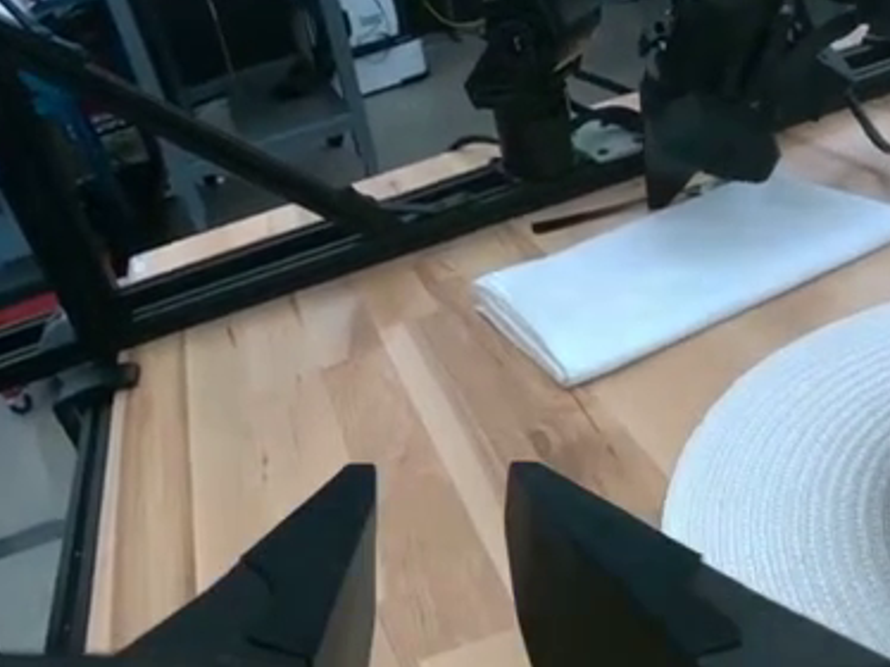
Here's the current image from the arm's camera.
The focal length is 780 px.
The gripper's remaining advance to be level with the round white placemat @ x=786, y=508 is 18 cm.
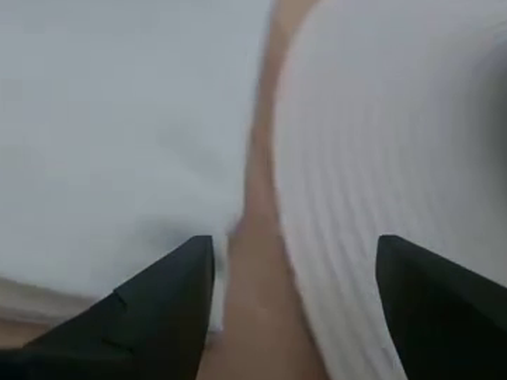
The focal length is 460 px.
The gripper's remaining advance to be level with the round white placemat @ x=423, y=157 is 5 cm.
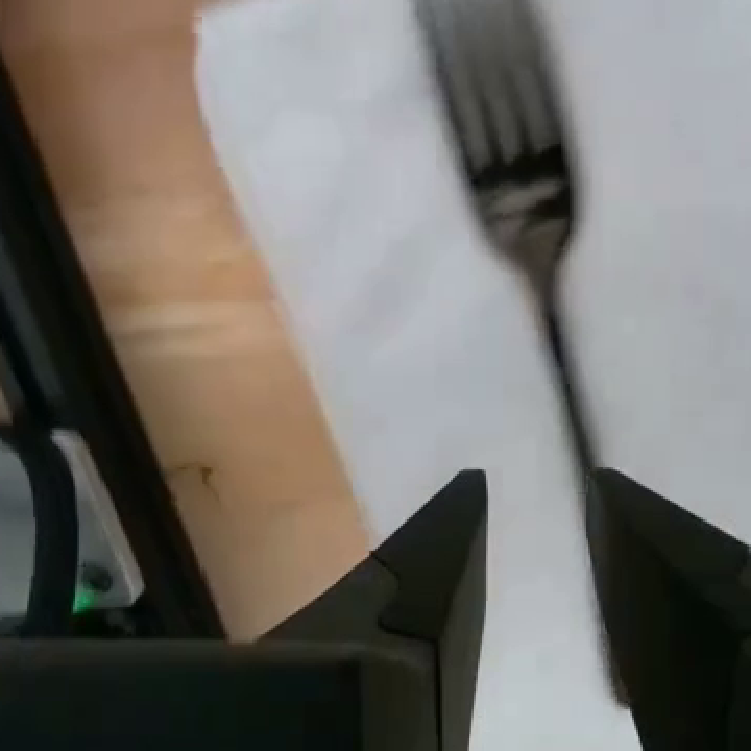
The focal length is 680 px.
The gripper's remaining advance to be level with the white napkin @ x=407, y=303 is 5 cm.
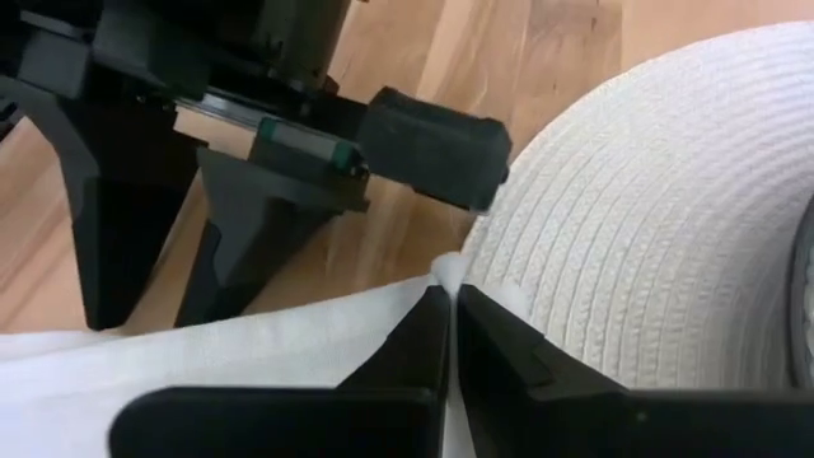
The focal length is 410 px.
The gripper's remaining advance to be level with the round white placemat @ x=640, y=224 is 4 cm.
